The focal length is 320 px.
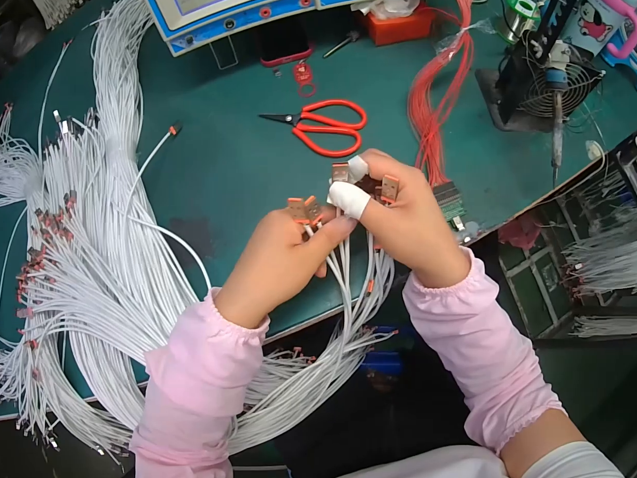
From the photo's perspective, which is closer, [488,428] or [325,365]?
[488,428]

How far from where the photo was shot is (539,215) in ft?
3.625

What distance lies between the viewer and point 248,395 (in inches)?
13.33

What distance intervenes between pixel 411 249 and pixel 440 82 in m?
0.250

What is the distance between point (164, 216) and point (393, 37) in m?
0.397

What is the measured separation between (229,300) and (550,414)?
0.305 m

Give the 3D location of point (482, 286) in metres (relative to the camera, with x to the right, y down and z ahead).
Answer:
(0.135, 0.041, 0.235)

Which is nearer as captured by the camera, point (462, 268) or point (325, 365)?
point (462, 268)

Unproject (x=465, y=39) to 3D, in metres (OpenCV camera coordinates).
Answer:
(0.171, -0.230, 0.286)

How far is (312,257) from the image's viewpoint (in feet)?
0.790

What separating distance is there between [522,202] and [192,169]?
414 millimetres

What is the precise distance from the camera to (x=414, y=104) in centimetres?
35.1

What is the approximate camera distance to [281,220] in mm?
237

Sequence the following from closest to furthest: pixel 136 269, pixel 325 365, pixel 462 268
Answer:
1. pixel 462 268
2. pixel 136 269
3. pixel 325 365

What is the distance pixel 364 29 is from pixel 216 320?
0.428 metres

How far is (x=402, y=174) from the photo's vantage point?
0.224 meters

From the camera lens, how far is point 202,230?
0.350m

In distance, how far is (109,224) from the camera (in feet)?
1.061

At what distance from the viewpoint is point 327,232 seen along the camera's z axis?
0.808 ft

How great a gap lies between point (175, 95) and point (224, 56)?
0.093m

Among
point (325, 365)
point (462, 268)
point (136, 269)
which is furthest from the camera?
point (325, 365)

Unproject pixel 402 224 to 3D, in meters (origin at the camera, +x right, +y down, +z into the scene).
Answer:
(0.060, -0.010, 0.219)
